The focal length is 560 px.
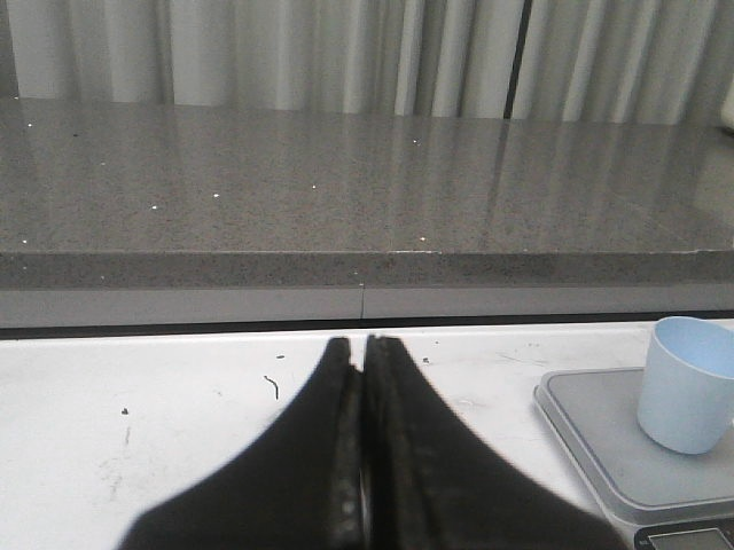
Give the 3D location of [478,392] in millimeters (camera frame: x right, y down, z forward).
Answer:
(105, 135, 534)

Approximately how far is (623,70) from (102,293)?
112.3cm

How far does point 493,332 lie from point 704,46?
953 millimetres

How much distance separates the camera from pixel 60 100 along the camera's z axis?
1.066 metres

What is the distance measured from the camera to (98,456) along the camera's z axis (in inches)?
17.17

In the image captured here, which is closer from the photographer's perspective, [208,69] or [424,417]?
[424,417]

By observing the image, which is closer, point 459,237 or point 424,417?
point 424,417

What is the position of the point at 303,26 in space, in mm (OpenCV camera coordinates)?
(-124, -429, 1088)

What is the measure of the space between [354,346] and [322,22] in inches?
29.87

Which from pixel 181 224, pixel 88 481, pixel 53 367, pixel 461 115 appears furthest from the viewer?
pixel 461 115

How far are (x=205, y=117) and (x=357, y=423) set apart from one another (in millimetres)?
1025

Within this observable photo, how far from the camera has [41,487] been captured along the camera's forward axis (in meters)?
0.407

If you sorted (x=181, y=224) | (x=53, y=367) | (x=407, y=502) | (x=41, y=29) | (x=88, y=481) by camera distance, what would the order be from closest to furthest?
(x=407, y=502)
(x=88, y=481)
(x=53, y=367)
(x=181, y=224)
(x=41, y=29)

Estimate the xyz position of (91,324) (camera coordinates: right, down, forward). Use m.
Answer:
(-0.281, 0.076, 0.575)

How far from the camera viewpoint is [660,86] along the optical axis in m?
1.256

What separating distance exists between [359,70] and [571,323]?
2.263 feet

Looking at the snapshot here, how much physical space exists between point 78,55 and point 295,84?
0.411 meters

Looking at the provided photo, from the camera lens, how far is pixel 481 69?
1170mm

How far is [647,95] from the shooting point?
49.68 inches

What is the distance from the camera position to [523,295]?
0.633 m

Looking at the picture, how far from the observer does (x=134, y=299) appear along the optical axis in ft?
1.857

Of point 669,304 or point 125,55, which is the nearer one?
point 669,304

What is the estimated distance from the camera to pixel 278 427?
83 millimetres
